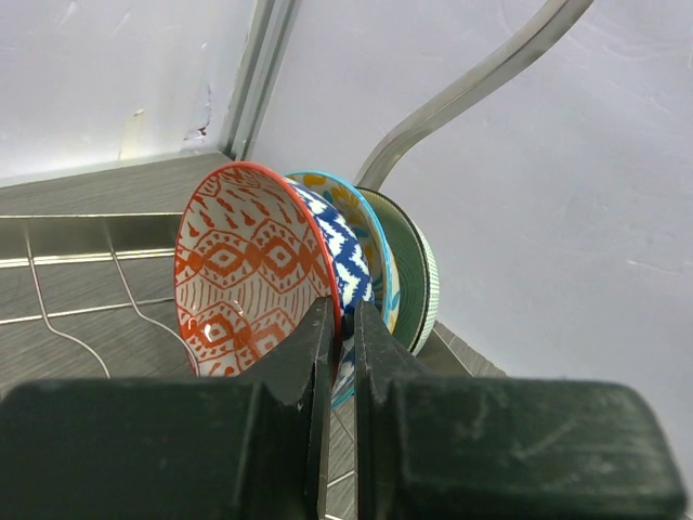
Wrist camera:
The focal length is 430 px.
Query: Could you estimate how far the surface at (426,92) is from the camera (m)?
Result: ~0.407 meters.
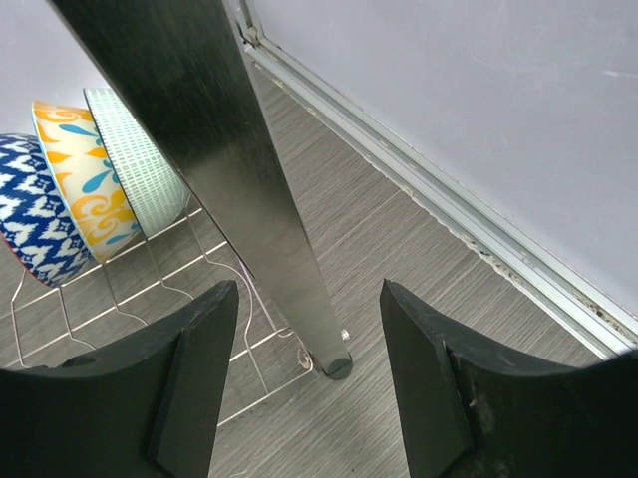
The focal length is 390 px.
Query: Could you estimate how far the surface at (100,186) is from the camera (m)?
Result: ~0.225 meters.
